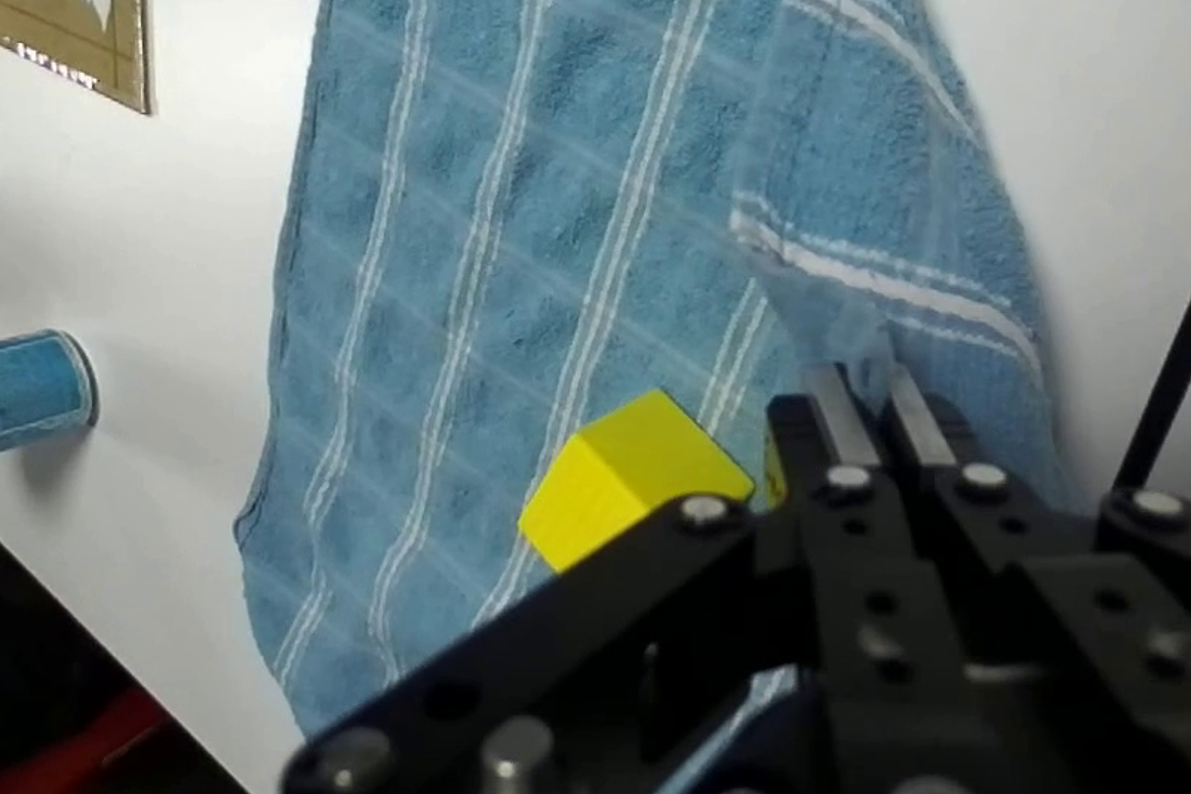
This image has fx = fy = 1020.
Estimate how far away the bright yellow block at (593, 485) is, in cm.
33.8
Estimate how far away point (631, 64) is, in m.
0.33
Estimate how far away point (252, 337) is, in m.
0.51
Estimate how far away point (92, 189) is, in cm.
57.2
